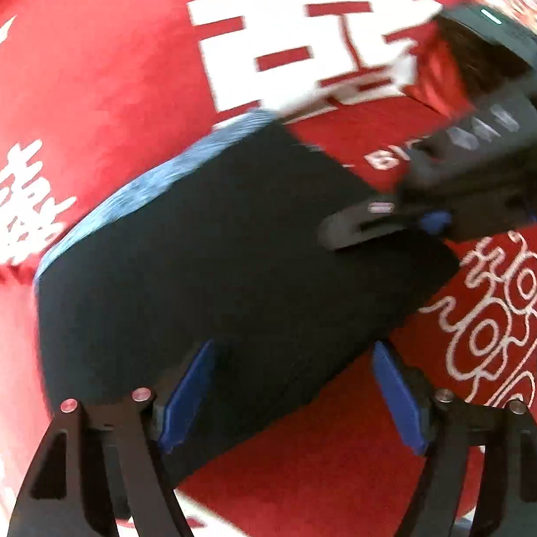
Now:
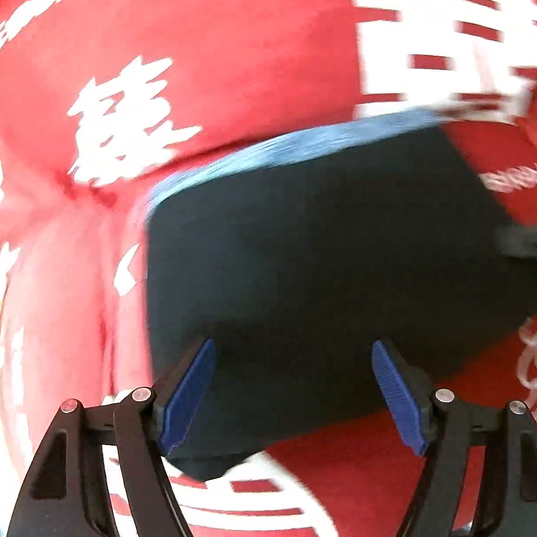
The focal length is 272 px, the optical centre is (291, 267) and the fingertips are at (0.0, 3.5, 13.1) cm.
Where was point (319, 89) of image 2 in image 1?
[171, 121]
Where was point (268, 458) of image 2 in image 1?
[184, 495]
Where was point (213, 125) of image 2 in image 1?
[85, 192]
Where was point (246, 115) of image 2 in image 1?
[110, 171]
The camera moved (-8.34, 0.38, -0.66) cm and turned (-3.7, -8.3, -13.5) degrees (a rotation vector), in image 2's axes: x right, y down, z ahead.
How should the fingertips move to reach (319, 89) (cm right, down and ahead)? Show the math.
In image 1: (171, 121)
Lens distortion: too large to triangulate
Depth ~ 24.5 cm
Right of the camera ~ 3.0 cm
Down from the camera ~ -19.2 cm
From the fingertips = (right, down, depth) - fingertips = (3.0, -19.2, 24.5) - (0.0, 3.5, 13.1) = (3.0, -22.7, 11.4) cm
Would closing now pinch that exact spot? no
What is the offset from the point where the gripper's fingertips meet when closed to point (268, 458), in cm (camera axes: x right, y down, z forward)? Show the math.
In image 1: (184, 495)
Lens distortion: too large to triangulate
Depth ~ 17.1 cm
Right of the camera ~ -1.8 cm
Down from the camera ~ 14.7 cm
From the fingertips = (right, down, depth) - fingertips = (-1.8, 14.7, 17.1) - (0.0, 3.5, 13.1) = (-1.8, 11.2, 4.0) cm
Would closing now pinch that exact spot? no
